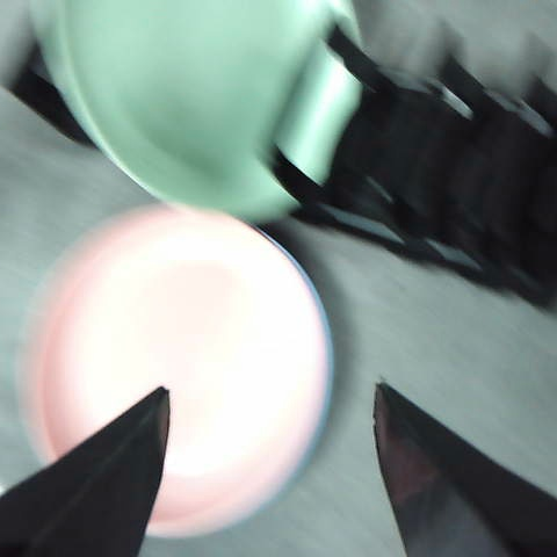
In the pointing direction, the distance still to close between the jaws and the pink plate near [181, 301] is 24.2 cm.
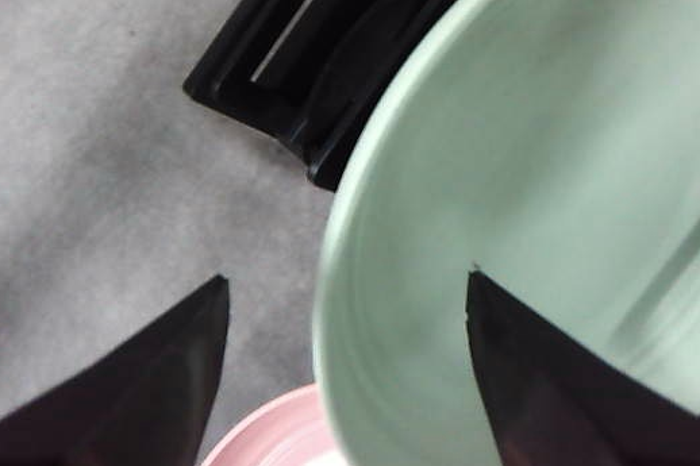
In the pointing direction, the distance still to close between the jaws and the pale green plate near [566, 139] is 6.8 cm.
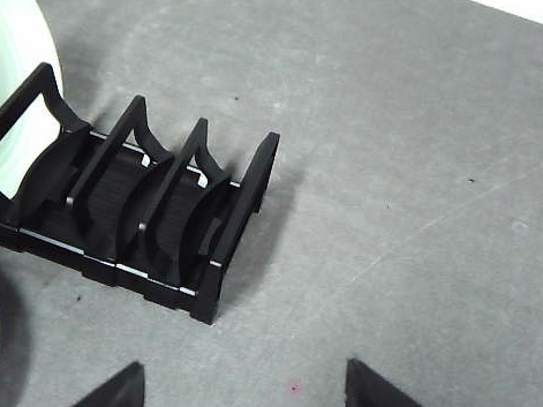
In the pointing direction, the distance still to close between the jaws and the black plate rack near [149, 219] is 19.2 cm.
